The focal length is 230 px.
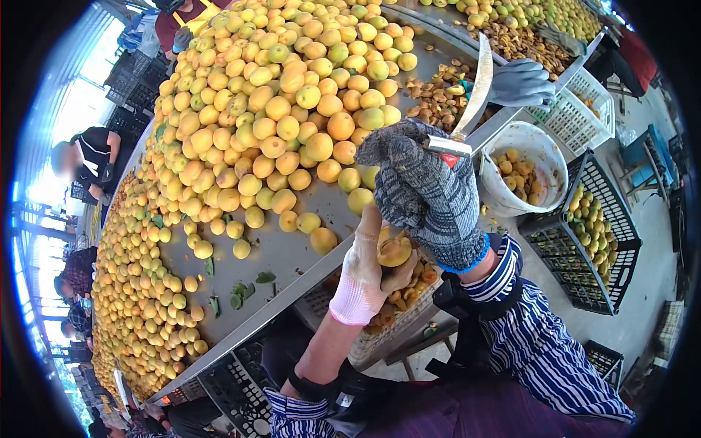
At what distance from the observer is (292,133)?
354mm

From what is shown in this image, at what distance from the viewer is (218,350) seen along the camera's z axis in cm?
36.2

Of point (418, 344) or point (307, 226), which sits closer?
point (307, 226)

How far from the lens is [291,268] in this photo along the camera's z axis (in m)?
0.410

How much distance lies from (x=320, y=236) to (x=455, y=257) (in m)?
0.237

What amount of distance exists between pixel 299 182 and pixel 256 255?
0.178 metres

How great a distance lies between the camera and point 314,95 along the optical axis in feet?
1.118

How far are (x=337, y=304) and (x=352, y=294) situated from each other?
0.025 meters

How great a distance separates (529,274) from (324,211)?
30.54 inches

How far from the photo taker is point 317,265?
1.145ft

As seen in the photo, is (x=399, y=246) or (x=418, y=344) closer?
(x=399, y=246)

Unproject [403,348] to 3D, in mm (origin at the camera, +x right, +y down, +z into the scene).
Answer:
(163, 425, 687)

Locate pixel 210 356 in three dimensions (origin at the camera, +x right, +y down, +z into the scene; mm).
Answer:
(-330, 294, 362)

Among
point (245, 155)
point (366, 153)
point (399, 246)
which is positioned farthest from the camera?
point (245, 155)

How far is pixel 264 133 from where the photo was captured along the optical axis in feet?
1.128

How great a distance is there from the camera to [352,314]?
8.75 inches

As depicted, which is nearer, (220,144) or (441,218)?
(441,218)

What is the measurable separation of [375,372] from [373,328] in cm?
19.7

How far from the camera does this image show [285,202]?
0.393 m

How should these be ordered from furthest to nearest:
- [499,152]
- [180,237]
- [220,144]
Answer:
1. [499,152]
2. [180,237]
3. [220,144]

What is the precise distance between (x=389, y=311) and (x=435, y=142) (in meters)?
0.617

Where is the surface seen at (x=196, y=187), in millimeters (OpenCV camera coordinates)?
(-370, -90, 418)

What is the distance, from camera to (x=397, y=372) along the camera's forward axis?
27.28 inches
